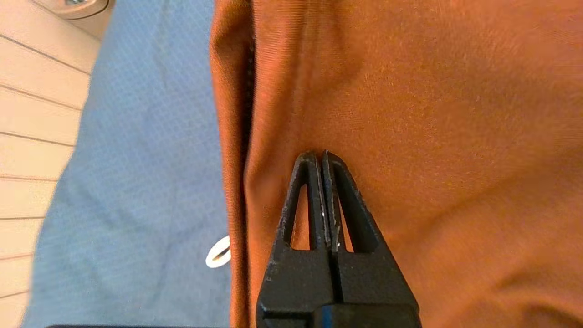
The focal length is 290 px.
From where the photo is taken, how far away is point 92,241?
0.248 m

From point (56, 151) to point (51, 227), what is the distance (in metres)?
0.763

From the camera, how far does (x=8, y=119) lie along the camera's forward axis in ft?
2.408

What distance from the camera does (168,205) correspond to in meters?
0.223

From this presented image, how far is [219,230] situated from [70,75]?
0.905 meters

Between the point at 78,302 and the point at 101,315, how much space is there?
0.029 m

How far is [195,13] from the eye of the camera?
236 mm

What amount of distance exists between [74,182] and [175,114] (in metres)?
0.127

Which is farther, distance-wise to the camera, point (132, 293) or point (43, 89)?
point (43, 89)

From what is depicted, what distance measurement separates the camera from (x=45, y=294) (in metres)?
0.259

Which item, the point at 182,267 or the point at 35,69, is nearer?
the point at 182,267

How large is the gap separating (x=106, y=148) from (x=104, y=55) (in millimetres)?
88

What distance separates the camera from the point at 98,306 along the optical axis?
23.8 cm

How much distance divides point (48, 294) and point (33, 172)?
78.0 centimetres

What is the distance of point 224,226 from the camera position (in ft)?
0.666

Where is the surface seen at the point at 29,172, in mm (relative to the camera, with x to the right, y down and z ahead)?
(-751, 20, 816)

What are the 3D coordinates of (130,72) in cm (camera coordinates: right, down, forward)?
(-14.2, -8.1, 25.0)

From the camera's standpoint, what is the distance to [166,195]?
22.5 cm

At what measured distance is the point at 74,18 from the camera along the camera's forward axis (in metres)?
0.738

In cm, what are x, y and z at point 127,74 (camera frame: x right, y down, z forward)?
(-14.5, -7.9, 25.1)
